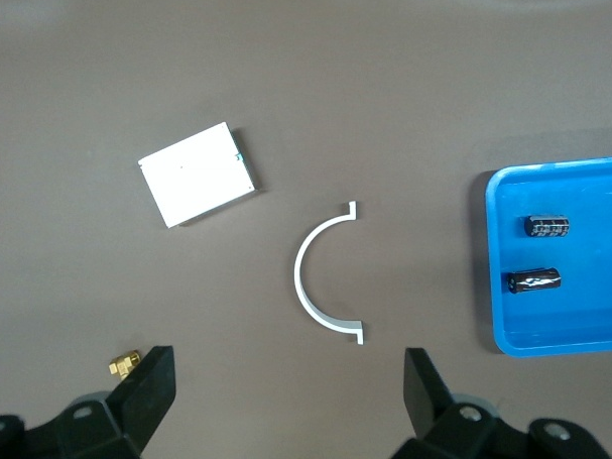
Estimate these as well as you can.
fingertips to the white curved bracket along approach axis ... 37.6 centimetres
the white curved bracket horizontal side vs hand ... right
